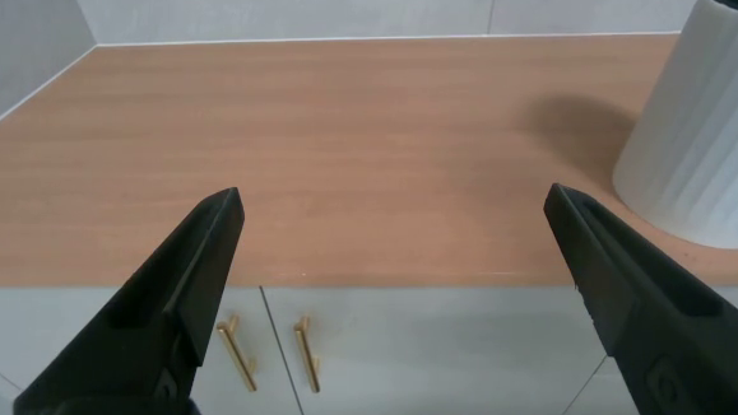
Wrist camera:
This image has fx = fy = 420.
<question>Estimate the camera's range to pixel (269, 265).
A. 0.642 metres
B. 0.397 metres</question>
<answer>B.</answer>
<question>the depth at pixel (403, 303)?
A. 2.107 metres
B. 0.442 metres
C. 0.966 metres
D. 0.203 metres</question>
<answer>B.</answer>
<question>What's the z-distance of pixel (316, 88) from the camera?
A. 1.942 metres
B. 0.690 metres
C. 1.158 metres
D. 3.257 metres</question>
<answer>B.</answer>
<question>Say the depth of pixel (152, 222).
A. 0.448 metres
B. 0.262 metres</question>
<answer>A.</answer>
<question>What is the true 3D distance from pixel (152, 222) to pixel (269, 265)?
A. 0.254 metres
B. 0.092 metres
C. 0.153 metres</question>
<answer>C.</answer>
